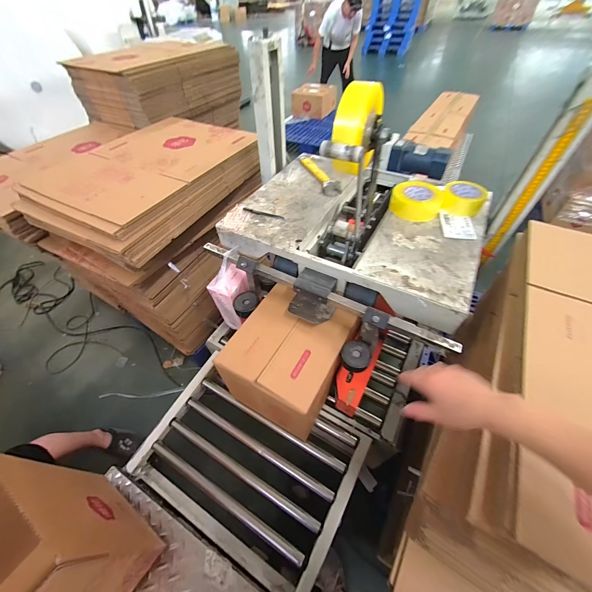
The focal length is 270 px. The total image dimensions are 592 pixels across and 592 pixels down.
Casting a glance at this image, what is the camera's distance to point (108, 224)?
2.444 ft

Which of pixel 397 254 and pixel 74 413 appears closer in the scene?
pixel 397 254

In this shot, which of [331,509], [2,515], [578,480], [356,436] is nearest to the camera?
[578,480]

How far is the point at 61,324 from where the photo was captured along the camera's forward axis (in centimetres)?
166.0

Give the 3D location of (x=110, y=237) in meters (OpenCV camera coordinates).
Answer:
(-0.504, -0.160, 0.744)

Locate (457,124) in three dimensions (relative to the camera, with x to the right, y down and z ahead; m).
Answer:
(0.920, -0.978, 1.562)

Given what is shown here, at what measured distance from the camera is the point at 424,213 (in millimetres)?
763

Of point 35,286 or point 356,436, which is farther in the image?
point 35,286

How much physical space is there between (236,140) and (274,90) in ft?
0.928

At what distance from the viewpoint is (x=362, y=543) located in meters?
0.945

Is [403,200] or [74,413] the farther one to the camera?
[74,413]

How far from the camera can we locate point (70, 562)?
0.397 metres

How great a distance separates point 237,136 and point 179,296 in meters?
0.686

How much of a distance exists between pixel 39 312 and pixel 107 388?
2.550 feet

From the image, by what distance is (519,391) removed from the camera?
0.406 metres

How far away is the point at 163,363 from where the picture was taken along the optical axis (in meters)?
1.440

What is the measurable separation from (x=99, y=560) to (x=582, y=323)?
2.952ft

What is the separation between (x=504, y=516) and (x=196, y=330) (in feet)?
4.010

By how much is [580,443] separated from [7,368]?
2.115 meters

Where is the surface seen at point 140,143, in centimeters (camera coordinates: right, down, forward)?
(-59.3, -57.9, 104.2)

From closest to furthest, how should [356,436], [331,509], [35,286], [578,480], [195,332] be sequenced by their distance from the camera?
[578,480] < [331,509] < [356,436] < [195,332] < [35,286]

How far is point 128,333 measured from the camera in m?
1.586

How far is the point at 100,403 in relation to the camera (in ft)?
4.422
